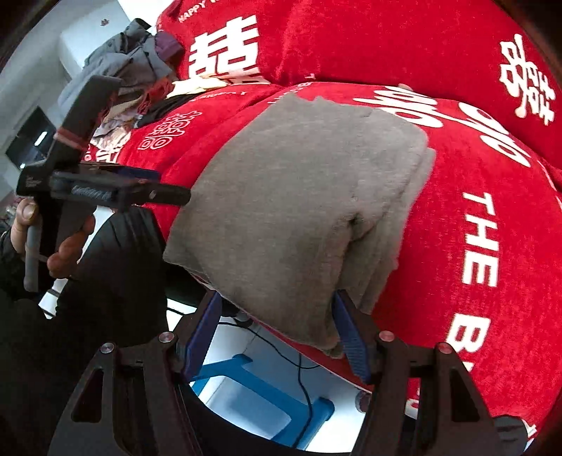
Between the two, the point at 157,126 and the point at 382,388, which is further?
the point at 157,126

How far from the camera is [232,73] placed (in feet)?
1.828

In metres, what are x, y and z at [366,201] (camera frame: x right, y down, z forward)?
(0.060, -0.025, 0.135)

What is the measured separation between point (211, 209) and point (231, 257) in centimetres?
5.4

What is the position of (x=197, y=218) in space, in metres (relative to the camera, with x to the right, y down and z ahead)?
(-0.075, -0.020, 0.197)

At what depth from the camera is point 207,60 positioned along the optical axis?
557 mm

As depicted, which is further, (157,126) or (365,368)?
(157,126)

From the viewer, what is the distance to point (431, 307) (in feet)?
0.443

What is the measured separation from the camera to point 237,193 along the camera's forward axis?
0.186 m

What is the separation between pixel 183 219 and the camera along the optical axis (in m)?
0.207

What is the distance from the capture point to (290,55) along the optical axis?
423mm

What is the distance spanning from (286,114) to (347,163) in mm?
135

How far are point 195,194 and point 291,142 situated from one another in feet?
0.359

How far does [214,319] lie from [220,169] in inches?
6.22

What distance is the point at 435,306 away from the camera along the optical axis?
0.438ft

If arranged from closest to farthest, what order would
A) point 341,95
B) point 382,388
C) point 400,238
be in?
point 382,388
point 400,238
point 341,95

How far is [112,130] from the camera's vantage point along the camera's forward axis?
0.618m

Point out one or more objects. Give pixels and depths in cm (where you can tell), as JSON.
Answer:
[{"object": "blue plastic stool", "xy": [279, 395], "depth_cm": 41.0}, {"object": "black cable", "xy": [299, 377]}, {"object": "red plush cushion", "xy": [492, 218]}, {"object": "folded grey knit garment", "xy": [299, 196], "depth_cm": 16.2}]
